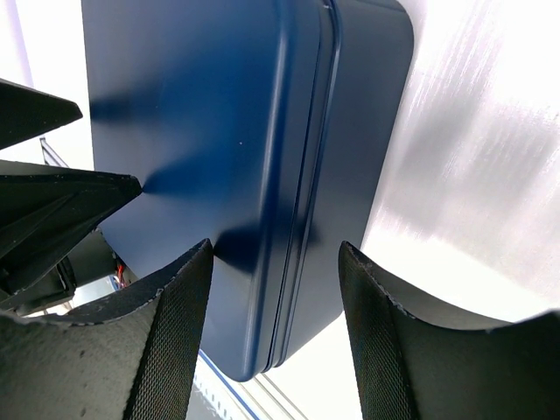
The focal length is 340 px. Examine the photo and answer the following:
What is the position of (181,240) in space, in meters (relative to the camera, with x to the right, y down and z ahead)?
(-0.050, 0.015, 0.171)

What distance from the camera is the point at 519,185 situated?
0.125 m

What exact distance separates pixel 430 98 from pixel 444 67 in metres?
0.012

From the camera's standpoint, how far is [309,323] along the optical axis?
0.557 ft

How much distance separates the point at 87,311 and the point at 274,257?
6.9 cm

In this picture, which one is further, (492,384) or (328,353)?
(328,353)

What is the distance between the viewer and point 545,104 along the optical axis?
113 millimetres

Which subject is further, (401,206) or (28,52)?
(28,52)

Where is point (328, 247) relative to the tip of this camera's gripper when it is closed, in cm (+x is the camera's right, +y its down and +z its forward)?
(2.4, -0.1, 0.2)

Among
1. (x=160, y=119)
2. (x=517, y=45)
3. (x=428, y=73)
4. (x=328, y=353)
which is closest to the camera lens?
(x=517, y=45)

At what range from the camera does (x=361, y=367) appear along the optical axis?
0.106 m

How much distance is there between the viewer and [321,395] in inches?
9.69

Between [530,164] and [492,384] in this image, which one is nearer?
[492,384]

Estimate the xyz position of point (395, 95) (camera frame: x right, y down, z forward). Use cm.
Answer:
(4.6, -4.6, 13.9)

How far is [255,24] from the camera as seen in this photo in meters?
0.102

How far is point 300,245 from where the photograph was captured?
137 millimetres

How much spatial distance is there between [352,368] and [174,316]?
159mm

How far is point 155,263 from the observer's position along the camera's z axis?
7.99 inches

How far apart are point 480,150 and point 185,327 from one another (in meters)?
0.124

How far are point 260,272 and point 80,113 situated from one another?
0.194 metres

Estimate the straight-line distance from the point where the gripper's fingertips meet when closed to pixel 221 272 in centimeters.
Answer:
2.5

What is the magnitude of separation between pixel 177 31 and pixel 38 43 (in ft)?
1.594

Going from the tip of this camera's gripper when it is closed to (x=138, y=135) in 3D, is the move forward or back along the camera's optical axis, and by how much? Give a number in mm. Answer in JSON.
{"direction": "forward", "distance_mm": 30}

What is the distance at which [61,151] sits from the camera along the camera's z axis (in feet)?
1.804

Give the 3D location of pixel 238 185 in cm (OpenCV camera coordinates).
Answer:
(-1.6, -0.9, 12.6)

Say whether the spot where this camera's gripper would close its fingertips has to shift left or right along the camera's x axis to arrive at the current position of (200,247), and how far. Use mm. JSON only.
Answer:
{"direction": "left", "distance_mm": 28}

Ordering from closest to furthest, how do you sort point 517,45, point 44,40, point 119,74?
point 517,45
point 119,74
point 44,40
